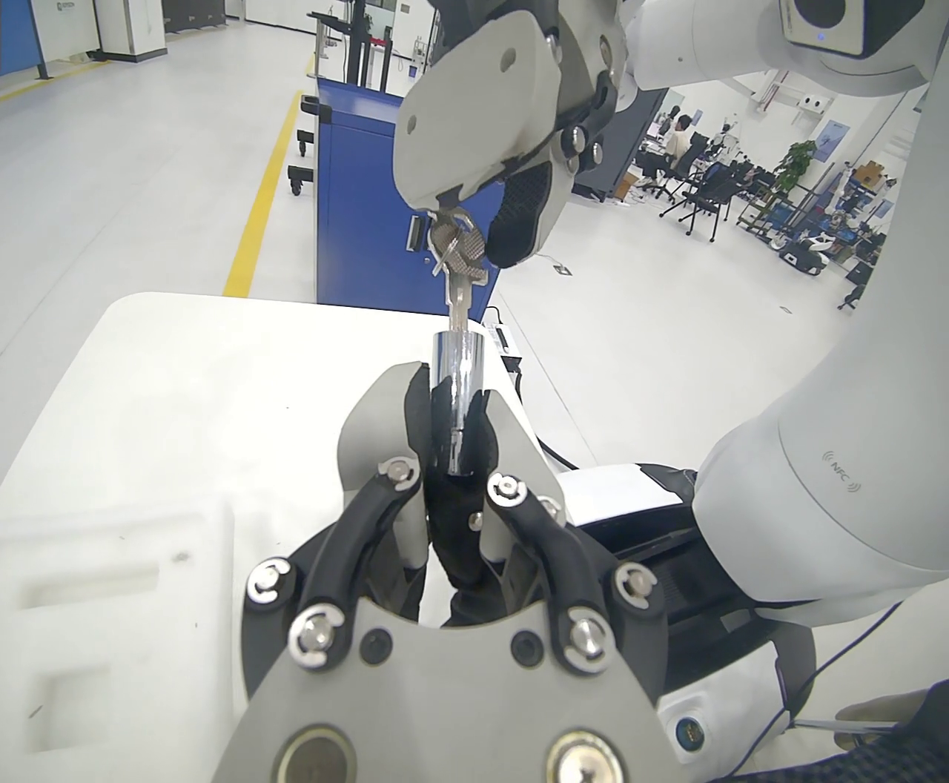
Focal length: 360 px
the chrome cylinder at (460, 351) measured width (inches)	0.6
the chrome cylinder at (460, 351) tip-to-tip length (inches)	1.9
